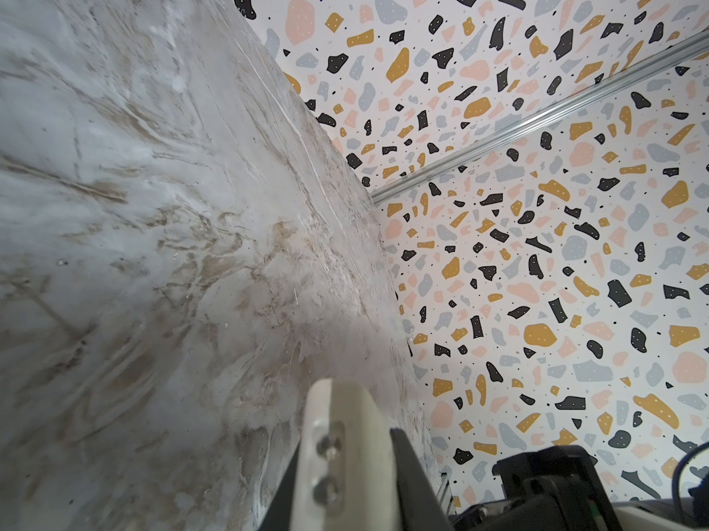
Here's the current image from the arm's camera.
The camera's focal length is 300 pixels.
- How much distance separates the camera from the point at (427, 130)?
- roughly 77.6 cm
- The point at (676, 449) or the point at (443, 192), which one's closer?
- the point at (676, 449)
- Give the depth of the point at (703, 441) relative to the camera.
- roughly 57.7 cm
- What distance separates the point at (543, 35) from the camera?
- roughly 62.8 cm
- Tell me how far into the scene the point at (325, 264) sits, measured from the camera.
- roughly 43.0 cm
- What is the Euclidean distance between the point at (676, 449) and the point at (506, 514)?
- roughly 76.7 cm
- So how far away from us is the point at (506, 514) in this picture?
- roughly 12.8 cm
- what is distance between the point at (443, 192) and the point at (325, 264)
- roughly 58.1 cm
